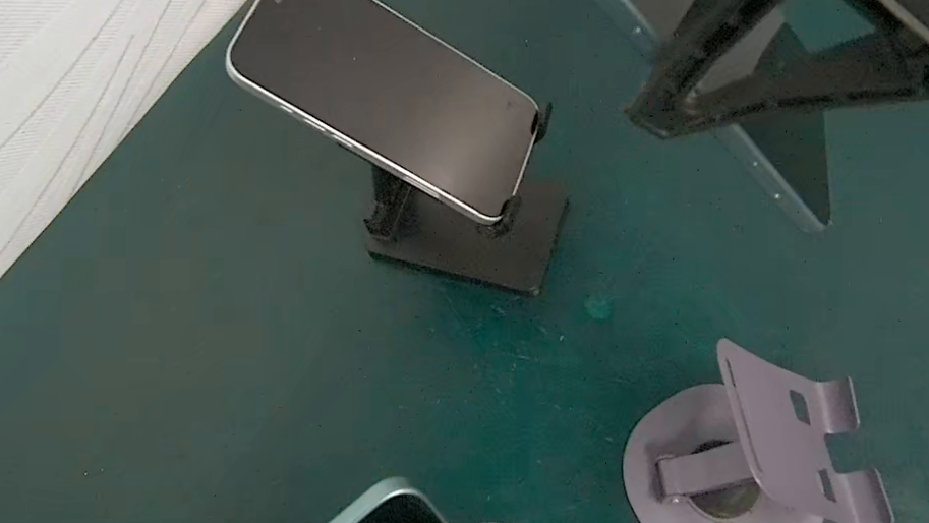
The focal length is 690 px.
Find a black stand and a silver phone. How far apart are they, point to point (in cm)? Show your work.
Black stand: at (421, 235), depth ≈ 41.9 cm
Silver phone: at (326, 53), depth ≈ 31.9 cm
Difference across the image ≈ 9.1 cm
Depth difference = 41.9 - 31.9 = 10.0 cm
Distance = √(difference across the image² + depth difference²) = √(9.1² + 10.0²) = 13.5 cm
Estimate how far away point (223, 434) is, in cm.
39.5
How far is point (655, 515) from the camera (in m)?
0.320
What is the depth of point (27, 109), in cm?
48.2
